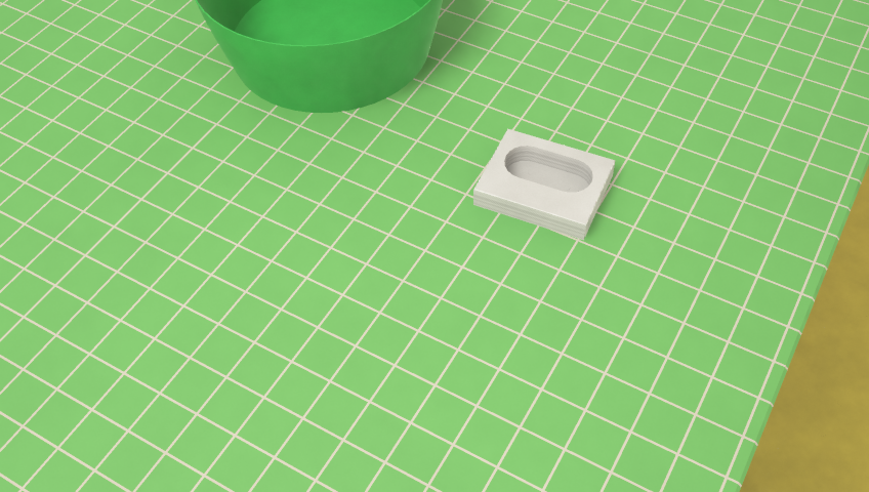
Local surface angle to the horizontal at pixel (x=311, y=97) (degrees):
76°
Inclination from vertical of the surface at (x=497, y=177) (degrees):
90°
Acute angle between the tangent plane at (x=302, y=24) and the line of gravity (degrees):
90°
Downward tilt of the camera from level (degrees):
52°
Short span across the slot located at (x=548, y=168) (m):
0.03 metres
